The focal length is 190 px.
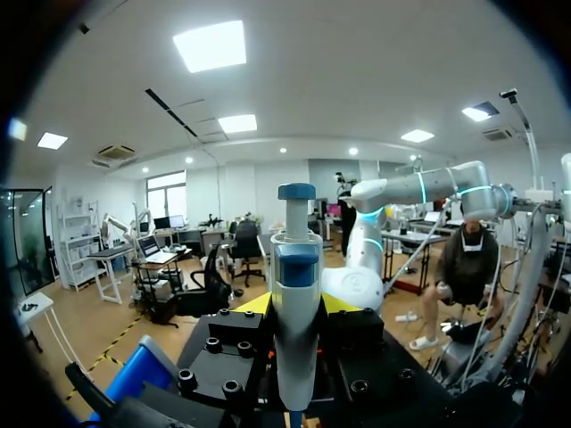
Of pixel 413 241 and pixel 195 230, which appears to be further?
pixel 195 230

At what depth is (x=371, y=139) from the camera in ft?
12.799

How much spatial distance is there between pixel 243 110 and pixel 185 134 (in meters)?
1.270

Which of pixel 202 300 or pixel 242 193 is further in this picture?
pixel 242 193

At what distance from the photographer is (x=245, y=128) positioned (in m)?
2.952

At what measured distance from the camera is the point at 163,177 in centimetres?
486.1

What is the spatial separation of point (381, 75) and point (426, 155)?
4.131 meters

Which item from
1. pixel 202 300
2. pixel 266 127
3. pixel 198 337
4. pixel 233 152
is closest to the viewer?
pixel 198 337

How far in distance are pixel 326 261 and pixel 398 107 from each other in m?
3.250

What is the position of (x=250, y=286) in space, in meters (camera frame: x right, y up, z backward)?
(-0.688, -0.978, -2.748)

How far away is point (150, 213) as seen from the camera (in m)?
2.586

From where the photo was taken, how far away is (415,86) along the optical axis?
1568 mm

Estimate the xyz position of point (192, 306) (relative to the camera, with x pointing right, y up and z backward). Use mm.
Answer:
(-760, -616, -1157)

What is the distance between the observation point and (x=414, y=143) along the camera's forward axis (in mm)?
3917

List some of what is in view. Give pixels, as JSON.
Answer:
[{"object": "white-and-blue pipette", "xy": [295, 284]}]

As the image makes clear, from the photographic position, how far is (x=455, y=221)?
2.507 metres

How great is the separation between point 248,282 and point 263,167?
3413mm

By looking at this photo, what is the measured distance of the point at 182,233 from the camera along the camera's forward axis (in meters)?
4.736
